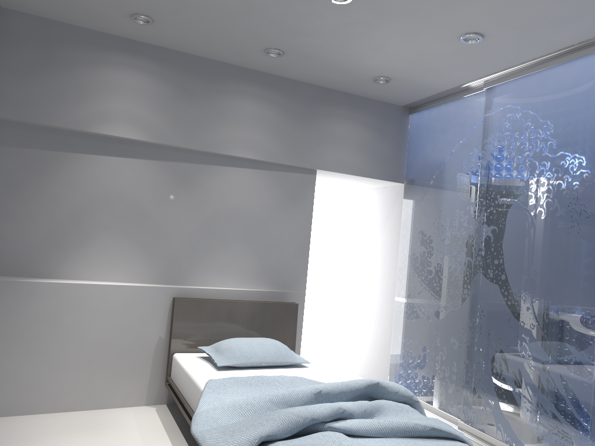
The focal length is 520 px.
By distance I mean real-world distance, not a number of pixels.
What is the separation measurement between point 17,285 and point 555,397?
3.56 meters

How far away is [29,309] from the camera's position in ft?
11.4

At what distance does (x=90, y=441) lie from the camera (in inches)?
124

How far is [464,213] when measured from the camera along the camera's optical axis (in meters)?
4.19

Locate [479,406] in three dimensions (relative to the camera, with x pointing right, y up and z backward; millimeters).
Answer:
(1343, -1356, -3811)

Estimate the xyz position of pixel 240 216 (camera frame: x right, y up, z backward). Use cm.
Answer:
(-48, 5, -434)

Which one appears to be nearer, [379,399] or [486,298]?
[379,399]

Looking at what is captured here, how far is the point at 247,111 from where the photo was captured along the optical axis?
14.2 ft

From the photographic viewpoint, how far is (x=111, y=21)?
3618 millimetres

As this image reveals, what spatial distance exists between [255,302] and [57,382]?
153 cm

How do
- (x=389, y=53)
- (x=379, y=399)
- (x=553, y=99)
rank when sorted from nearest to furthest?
(x=379, y=399), (x=553, y=99), (x=389, y=53)

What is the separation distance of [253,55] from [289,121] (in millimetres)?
684

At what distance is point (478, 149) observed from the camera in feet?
13.5

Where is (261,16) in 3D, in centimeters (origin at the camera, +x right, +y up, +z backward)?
(-23, 133, -332)

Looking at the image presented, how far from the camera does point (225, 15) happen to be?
11.0 ft

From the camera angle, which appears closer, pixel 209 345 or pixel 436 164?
pixel 209 345

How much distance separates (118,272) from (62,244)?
450mm

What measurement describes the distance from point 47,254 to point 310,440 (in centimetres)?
258

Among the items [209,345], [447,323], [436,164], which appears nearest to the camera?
[209,345]

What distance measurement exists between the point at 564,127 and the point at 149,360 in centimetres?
336

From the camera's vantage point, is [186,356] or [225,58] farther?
[225,58]

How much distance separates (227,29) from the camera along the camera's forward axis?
3567 millimetres

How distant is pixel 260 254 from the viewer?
4414 mm
